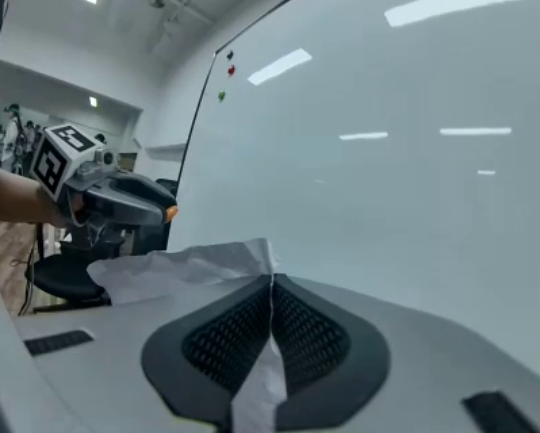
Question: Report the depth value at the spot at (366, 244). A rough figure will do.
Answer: about 9 inches

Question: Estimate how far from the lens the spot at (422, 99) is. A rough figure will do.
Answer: about 7 inches

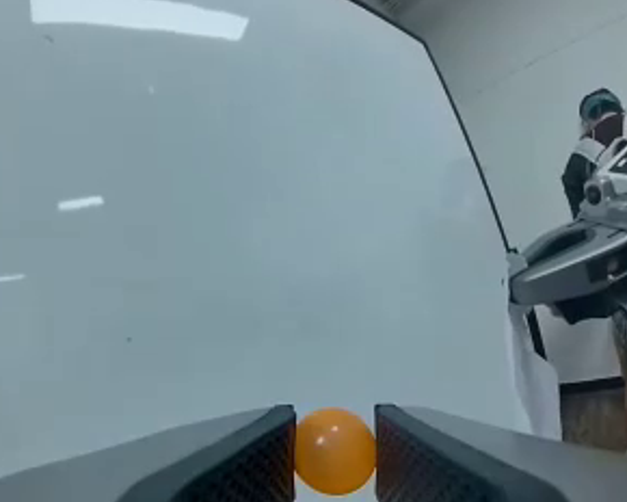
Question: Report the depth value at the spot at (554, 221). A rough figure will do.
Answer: about 68 inches

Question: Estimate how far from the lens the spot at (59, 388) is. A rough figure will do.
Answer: about 6 inches

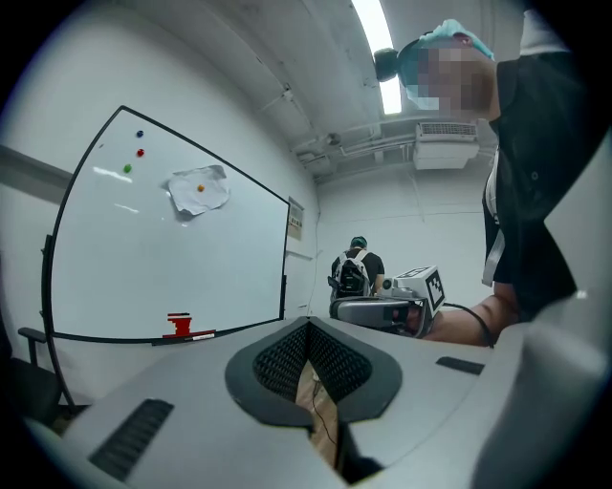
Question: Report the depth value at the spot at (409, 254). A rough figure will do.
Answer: about 75 inches

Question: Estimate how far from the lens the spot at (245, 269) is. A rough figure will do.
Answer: about 31 inches

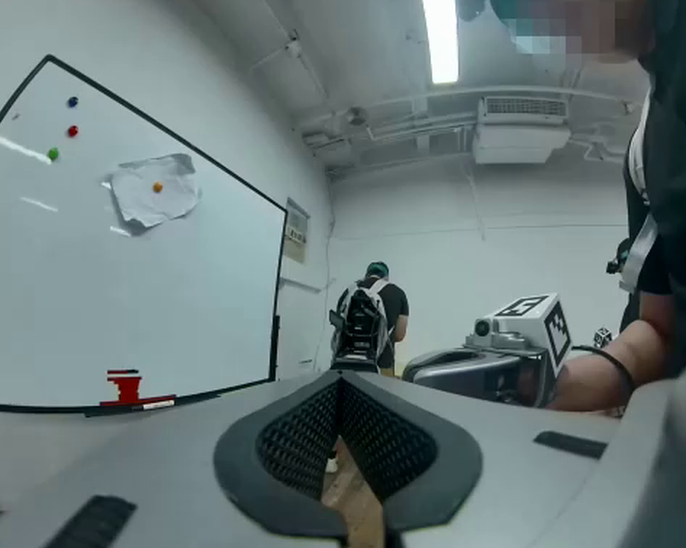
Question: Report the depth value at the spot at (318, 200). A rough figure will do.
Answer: about 100 inches

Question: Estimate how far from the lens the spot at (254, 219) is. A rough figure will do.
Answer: about 38 inches

